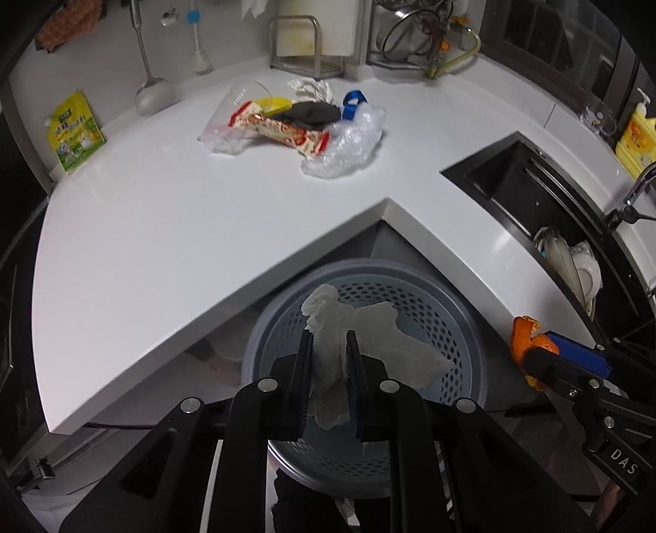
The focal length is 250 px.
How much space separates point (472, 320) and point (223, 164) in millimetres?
353

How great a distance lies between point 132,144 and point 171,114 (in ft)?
0.37

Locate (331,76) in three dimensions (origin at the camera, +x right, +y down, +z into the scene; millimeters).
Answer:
(7, -461, 452)

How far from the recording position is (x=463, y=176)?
0.938ft

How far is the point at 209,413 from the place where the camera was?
2.66 inches

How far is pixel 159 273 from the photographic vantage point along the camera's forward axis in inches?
7.79

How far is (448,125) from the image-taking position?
1.199ft

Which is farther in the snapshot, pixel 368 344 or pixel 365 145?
pixel 365 145

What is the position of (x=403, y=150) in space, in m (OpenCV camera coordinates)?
(0.102, -0.168, 0.301)

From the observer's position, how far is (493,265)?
0.22 m

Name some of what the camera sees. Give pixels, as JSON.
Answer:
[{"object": "crumpled tissue", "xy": [331, 348]}]

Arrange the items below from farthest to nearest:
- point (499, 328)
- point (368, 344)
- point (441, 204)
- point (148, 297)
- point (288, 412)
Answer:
point (441, 204) > point (499, 328) > point (148, 297) > point (368, 344) > point (288, 412)

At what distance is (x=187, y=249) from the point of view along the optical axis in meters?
0.21

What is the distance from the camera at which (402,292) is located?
0.31 meters

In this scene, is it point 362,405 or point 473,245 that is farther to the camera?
point 473,245

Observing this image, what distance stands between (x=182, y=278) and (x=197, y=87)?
57.3cm

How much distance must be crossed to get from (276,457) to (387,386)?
0.626 ft

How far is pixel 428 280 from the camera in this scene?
274 mm
